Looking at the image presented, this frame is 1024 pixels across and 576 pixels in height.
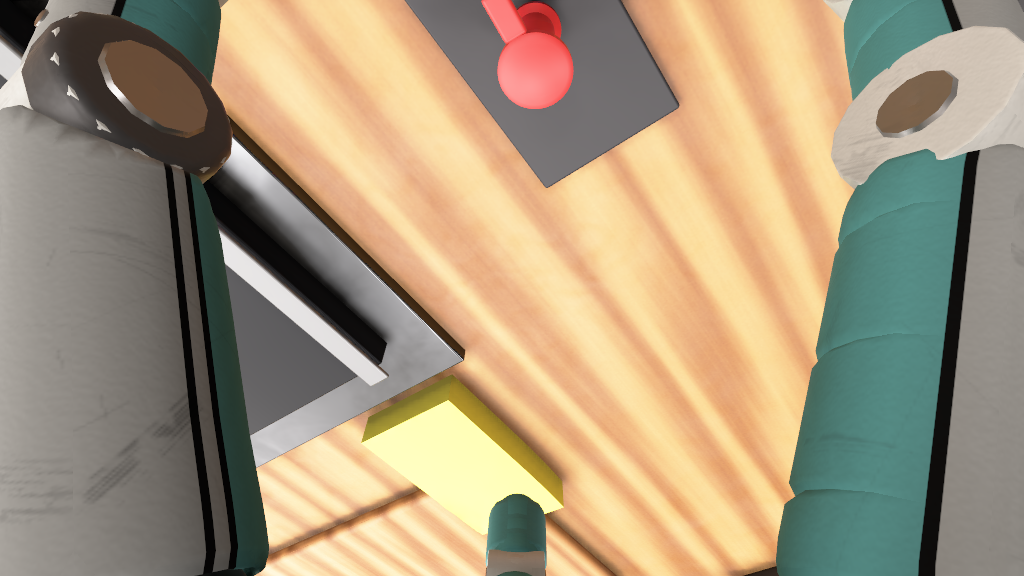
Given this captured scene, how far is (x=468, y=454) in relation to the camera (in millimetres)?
547

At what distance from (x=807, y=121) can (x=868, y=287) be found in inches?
15.12

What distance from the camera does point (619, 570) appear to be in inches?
28.22

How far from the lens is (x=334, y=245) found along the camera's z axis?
43.7cm

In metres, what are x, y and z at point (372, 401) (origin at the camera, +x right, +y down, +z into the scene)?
(-0.122, 0.100, 0.535)

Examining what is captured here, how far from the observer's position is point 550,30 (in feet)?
1.05

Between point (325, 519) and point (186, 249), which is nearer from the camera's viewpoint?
point (186, 249)

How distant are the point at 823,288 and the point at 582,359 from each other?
0.635 ft

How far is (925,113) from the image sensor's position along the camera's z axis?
56mm

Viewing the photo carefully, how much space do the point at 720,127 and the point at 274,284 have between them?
315 mm

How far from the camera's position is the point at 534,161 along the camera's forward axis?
0.40 meters

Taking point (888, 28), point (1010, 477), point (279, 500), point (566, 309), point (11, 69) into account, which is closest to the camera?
point (1010, 477)

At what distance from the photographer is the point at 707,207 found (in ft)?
1.39

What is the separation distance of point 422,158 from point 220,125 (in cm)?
35.1

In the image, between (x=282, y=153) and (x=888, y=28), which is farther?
(x=282, y=153)

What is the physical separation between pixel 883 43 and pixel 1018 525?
0.05 metres

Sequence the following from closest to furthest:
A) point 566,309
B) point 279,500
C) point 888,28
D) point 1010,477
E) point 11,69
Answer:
1. point 1010,477
2. point 888,28
3. point 11,69
4. point 566,309
5. point 279,500

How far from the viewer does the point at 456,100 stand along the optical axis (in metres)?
0.38

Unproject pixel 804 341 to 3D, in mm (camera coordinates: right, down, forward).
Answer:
(237, 43, 496)

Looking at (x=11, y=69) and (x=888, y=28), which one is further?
(x=11, y=69)

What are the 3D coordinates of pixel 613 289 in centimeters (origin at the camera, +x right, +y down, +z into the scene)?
(7.8, 0.1, 46.9)

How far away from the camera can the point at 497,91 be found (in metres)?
0.37

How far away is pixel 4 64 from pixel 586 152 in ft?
1.10
